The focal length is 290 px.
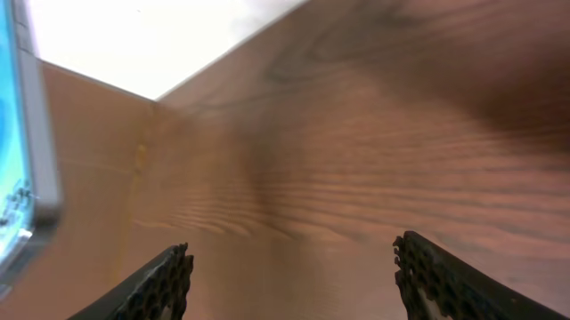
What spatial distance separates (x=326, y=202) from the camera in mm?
323

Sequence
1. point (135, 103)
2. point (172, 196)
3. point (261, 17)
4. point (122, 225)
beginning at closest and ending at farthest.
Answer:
point (261, 17) → point (172, 196) → point (122, 225) → point (135, 103)

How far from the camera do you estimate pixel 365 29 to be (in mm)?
344

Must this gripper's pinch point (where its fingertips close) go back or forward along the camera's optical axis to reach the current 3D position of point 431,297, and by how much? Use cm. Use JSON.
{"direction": "back", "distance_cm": 3.0}

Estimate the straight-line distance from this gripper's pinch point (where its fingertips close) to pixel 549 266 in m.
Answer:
0.20

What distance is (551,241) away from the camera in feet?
0.62

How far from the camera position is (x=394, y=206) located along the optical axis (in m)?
0.27

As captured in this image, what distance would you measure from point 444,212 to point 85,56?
0.77 metres

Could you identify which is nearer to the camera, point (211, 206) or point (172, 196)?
point (211, 206)

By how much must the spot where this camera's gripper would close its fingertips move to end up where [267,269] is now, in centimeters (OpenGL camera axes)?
(-1.8, -10.5, -26.7)

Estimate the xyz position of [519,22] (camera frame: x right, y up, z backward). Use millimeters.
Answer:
(191, 110, -231)

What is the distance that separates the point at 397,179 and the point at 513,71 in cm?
12.4

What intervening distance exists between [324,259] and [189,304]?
0.28 m

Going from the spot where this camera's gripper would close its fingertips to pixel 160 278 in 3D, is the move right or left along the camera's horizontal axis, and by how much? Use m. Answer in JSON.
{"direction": "left", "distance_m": 0.034}

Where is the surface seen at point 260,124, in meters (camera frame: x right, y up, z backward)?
(-0.034, 0.053, -0.447)

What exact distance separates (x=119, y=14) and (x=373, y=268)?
58.0 centimetres

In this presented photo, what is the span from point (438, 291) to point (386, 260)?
209 millimetres

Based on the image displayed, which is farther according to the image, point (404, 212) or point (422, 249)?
point (404, 212)

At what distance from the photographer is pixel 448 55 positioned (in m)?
0.27

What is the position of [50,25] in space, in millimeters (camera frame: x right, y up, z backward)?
(-458, 263, -565)

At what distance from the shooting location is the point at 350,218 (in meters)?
0.30

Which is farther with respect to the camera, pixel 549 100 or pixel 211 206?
pixel 211 206

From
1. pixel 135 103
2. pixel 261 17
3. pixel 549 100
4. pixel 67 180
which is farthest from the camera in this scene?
pixel 135 103

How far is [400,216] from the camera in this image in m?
0.26

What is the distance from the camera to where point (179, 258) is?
0.310 ft

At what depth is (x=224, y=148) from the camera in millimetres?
502

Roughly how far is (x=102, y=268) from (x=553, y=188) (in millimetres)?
857
